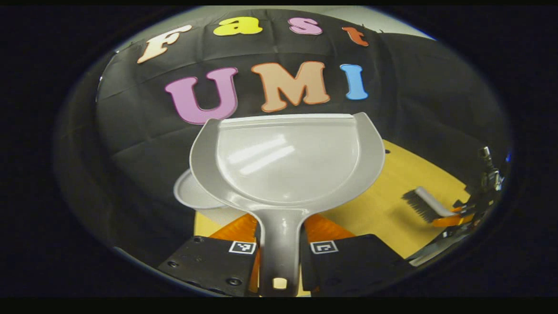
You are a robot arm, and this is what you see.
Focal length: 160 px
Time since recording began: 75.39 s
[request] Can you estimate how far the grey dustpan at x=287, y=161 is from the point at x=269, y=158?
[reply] 2.0cm.
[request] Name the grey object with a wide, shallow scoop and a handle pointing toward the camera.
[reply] A dustpan
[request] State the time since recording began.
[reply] 75.39 s
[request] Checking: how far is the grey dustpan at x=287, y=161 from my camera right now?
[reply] 16.7cm.
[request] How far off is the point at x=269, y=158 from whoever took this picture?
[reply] 17.0cm.
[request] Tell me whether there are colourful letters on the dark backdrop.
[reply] Yes, there are colourful letters on the dark backdrop.
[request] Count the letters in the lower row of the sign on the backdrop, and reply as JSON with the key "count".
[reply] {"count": 3}
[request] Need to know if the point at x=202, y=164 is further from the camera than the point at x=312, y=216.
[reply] Yep.
